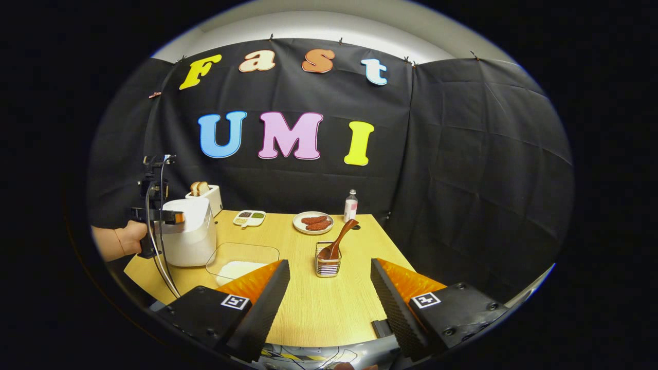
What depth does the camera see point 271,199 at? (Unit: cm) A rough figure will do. 95 cm.
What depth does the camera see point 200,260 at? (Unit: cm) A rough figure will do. 36 cm.
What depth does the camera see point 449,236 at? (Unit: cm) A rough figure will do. 69 cm.
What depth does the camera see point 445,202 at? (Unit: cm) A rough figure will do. 74 cm.
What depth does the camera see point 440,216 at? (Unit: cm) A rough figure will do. 76 cm.
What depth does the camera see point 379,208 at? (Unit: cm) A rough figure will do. 110 cm.
